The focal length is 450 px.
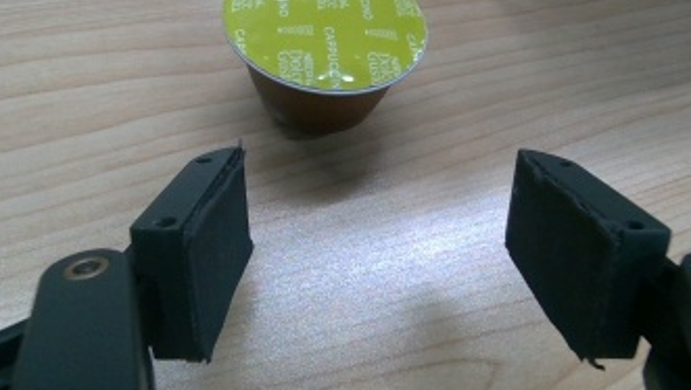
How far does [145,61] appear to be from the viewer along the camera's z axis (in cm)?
14.6

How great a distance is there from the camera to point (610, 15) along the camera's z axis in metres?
0.20

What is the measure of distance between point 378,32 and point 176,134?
66mm

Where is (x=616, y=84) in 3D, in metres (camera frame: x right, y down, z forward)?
(0.106, -0.043, 0.174)

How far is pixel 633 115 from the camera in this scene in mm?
166

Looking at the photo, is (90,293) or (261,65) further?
(261,65)

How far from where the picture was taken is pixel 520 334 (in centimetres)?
11.8

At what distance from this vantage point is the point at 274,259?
11.9cm

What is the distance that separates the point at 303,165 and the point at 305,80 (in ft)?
0.12

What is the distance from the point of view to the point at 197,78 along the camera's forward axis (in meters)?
0.14

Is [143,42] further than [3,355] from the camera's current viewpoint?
Yes

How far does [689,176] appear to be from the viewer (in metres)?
0.15

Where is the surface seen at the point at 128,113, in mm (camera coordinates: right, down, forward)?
(-65, -24, 135)

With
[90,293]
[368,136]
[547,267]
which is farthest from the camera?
[368,136]

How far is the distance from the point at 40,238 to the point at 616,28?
226 millimetres

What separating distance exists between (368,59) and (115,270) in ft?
0.24

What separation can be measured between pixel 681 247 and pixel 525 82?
2.94 inches

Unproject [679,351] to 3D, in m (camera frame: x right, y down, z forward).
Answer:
(0.047, 0.022, 0.063)

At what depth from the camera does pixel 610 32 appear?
190 millimetres

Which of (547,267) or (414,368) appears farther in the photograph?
(414,368)

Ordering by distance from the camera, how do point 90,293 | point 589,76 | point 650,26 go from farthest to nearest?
point 650,26 → point 589,76 → point 90,293

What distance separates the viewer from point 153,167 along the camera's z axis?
12.7cm
